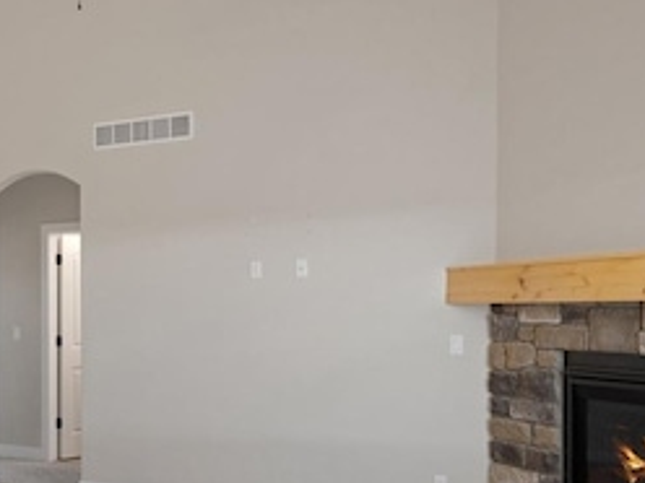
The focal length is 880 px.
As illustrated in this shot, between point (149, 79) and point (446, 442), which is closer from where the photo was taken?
point (446, 442)

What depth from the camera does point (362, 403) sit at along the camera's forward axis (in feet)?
17.1

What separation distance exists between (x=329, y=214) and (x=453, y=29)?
1188mm

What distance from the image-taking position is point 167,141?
19.2ft

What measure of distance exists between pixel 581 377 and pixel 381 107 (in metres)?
1.89

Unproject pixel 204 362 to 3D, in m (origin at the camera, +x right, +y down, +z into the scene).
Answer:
(-0.76, 0.78, 5.62)

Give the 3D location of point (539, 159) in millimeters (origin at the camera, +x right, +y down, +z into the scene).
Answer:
(1062, -394, 4897)

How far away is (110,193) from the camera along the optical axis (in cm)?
597

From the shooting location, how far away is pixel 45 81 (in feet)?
20.4

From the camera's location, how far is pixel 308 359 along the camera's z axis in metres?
5.34

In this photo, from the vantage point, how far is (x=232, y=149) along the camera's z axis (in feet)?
18.6

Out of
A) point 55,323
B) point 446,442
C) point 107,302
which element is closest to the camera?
point 446,442

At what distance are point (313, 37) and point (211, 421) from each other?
2435 mm

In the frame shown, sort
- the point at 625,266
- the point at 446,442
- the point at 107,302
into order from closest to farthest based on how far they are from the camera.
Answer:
the point at 625,266
the point at 446,442
the point at 107,302

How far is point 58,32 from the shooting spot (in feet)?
20.4

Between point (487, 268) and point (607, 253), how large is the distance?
56 cm

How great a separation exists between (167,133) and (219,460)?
2173 mm

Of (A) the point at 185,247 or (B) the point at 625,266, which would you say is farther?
(A) the point at 185,247

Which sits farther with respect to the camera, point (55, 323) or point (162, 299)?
point (55, 323)

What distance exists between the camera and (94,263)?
19.6ft

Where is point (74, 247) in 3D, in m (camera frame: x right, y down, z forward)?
(-2.27, 0.05, 7.86)

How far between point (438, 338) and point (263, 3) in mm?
2291

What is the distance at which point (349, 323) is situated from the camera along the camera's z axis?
5265mm
